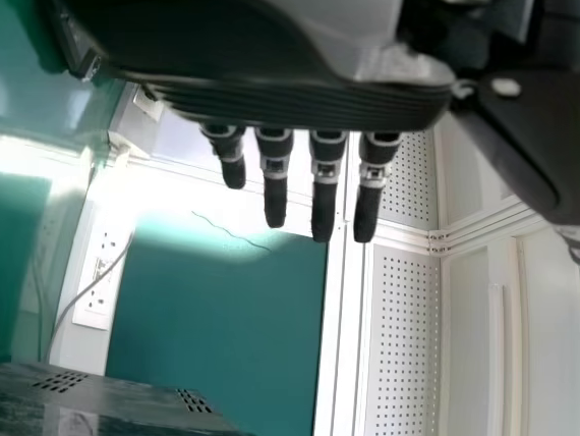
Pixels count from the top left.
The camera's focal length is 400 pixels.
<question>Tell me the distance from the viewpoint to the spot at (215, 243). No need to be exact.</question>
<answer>about 0.54 meters</answer>
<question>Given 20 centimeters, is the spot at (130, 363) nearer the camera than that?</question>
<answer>no</answer>
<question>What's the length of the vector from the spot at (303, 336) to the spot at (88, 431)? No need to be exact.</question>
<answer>about 0.41 meters</answer>
